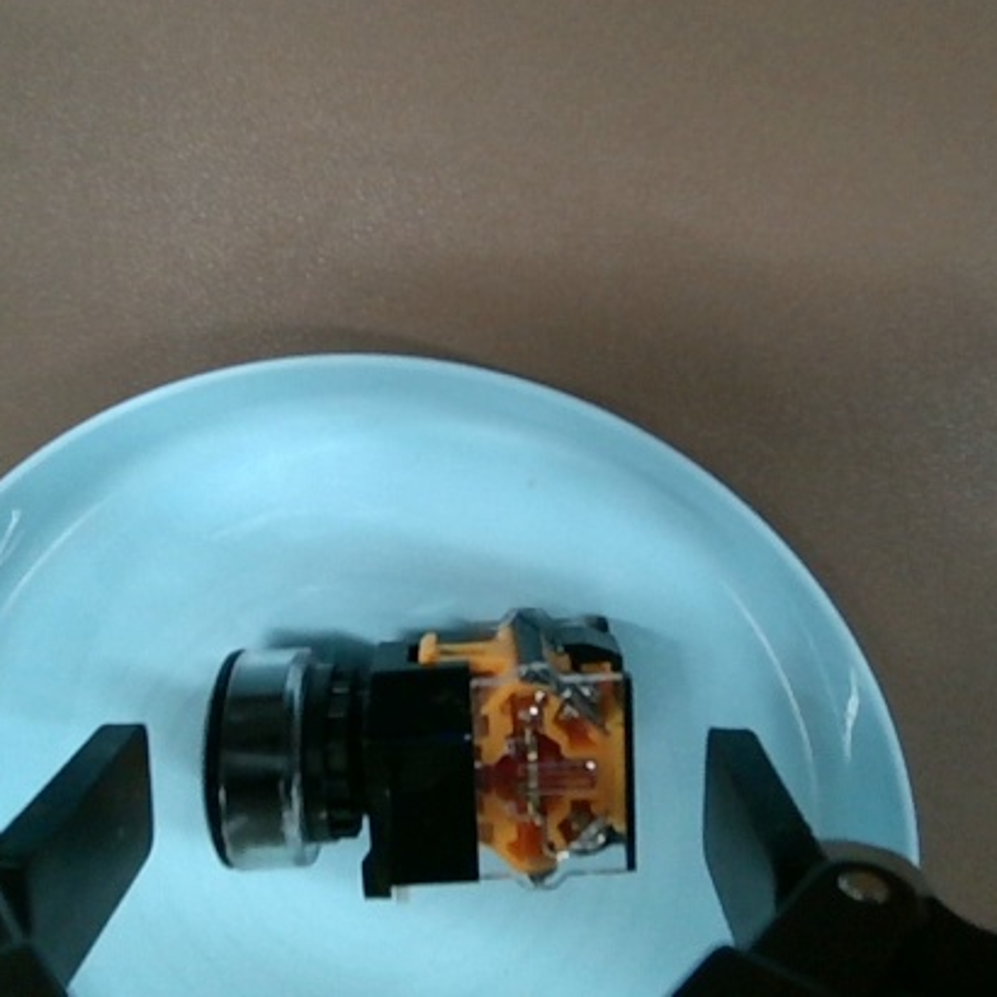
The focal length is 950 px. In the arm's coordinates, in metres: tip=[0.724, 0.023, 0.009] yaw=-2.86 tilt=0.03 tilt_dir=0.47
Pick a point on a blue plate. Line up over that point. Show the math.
Blue plate: pixel (363, 497)
Where the gripper would land: (427, 780)
Gap right in the image ≈ -0.010 m
Gap up in the image ≈ 0.050 m
Image right, in the arm's axes = (cos(yaw), sin(yaw)) = (cos(-2.86), sin(-2.86)) = (-0.961, -0.278)
Image up, in the arm's axes = (-sin(yaw), cos(yaw)) = (0.278, -0.961)
Move = gap right × image right + gap up × image up = -0.010 × (-0.961, -0.278) + 0.050 × (0.278, -0.961) = (0.024, -0.045) m
Goal = tip + move = (0.724, 0.023) + (0.024, -0.045) = (0.748, -0.022) m
Distance to move = √(0.024² + (-0.045)²) = 0.051 m
Lined up to begin with (within 0.02 m)? 0.051 ≥ 0.02, so no
